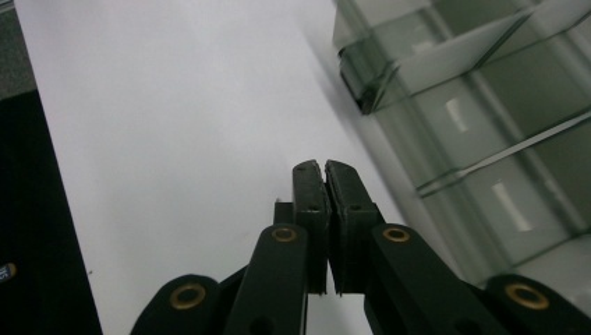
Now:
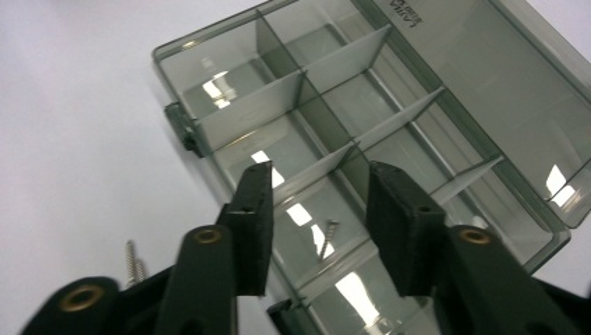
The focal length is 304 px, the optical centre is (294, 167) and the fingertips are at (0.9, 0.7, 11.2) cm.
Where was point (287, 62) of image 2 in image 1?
[502, 2]
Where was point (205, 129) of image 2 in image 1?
[404, 72]
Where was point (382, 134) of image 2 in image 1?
out of view
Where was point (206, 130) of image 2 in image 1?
[405, 74]
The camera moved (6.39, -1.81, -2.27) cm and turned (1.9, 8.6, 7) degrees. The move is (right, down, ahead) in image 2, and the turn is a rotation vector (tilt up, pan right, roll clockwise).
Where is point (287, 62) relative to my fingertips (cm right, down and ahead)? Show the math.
Match in image 1: (502, 2)
Lens distortion: small
Corrected for the turn = (502, 2) rotated by (-1.9, -8.6, -7) degrees = (420, 8)
Disparity in x = 420 - 287 = 133 px
Pixels from centre = 420 - 294 = 126 px
Depth = (focal length * move right - pixels from centre * move ahead) / disparity = (304 * 6.39 - 126 * (-2.27)) / 133 = (1942.56 - (-286.02)) / 133 = 2228.58 / 133 = 16.8 cm
Right of the camera = (x - centre x) * depth / focal length = (287 - 294) * 16.8 / 304 = -0.4 cm
Down from the camera = (y - centre y) * depth / focal length = (62 - 167) * 16.8 / 304 = -5.8 cm
From the fingertips = (right, down, depth) - fingertips = (-0.4, -5.8, 16.8) - (0.9, 0.7, 11.2) = (-1.3, -6.5, 5.6) cm
Between the fingers? no
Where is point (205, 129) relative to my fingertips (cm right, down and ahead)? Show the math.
Match in image 1: (404, 72)
Lens distortion: small
Corrected for the turn = (404, 72) rotated by (-1.9, -8.6, -7) degrees = (343, 77)
Disparity in x = 343 - 205 = 138 px
Pixels from centre = 343 - 294 = 49 px
Depth = (focal length * move right - pixels from centre * move ahead) / disparity = (304 * 6.39 - 49 * (-2.27)) / 138 = (1942.56 - (-111.23)) / 138 = 2053.79 / 138 = 14.9 cm
Right of the camera = (x - centre x) * depth / focal length = (205 - 294) * 14.9 / 304 = -4.4 cm
Down from the camera = (y - centre y) * depth / focal length = (129 - 167) * 14.9 / 304 = -1.9 cm
From the fingertips = (right, down, depth) - fingertips = (-4.4, -1.9, 14.9) - (0.9, 0.7, 11.2) = (-5.3, -2.6, 3.7) cm
Between the fingers? no
